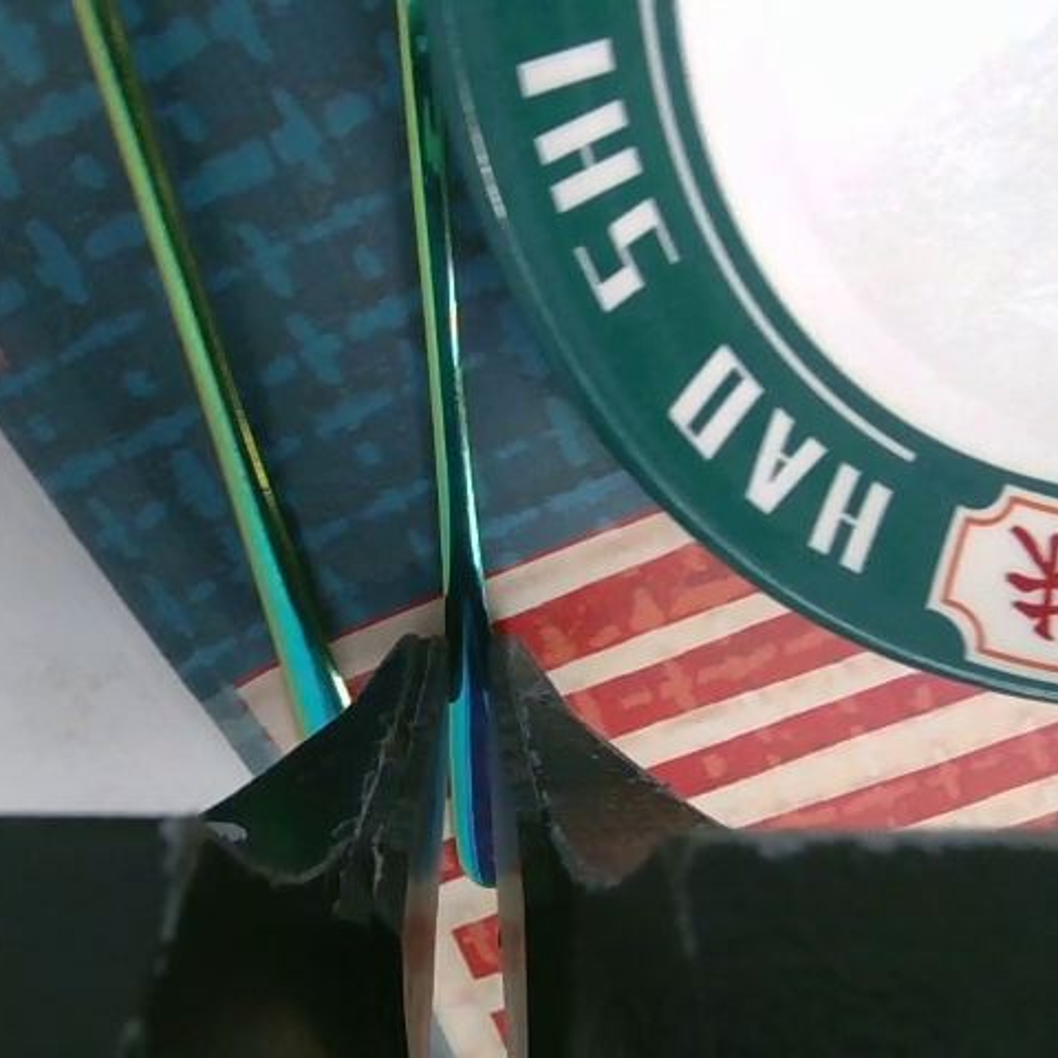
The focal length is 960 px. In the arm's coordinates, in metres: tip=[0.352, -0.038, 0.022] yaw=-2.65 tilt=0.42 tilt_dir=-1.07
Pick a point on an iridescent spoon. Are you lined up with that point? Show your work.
Iridescent spoon: pixel (316, 688)
Going straight down, the gripper lands at: (465, 657)
Error right in the image ~ -0.023 m
Error up in the image ~ -0.006 m
Image right, in the arm's axes = (cos(yaw), sin(yaw)) = (cos(-2.65), sin(-2.65)) = (-0.882, -0.472)
Image up, in the arm's axes = (-sin(yaw), cos(yaw)) = (0.472, -0.882)
Move = error right * image right + error up * image up = -0.023 * (-0.882, -0.472) + (-0.006) * (0.472, -0.882) = (0.017, 0.016) m
Goal = tip + move = (0.352, -0.038) + (0.017, 0.016) = (0.369, -0.022) m
Length of the move = sqrt(0.017**2 + 0.016**2) = 0.023 m
Lined up (within 0.02 m)? 0.023 >= 0.02, so no
